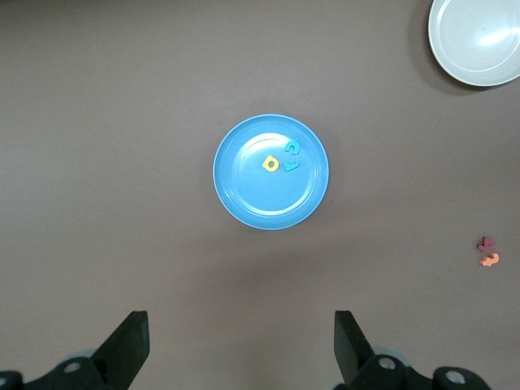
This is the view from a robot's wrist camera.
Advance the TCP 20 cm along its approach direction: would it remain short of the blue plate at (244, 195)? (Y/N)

Y

